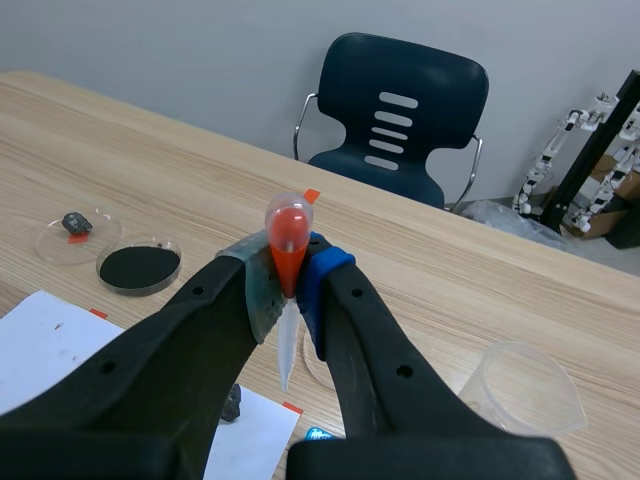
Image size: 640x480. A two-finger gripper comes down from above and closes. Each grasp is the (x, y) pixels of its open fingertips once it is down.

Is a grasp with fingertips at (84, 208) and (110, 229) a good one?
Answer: No

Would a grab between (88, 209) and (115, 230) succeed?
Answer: No

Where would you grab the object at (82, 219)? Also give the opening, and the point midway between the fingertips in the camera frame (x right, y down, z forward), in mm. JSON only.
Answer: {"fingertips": [[64, 238], [89, 218]], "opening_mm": 41, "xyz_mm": [-296, -11, 460]}

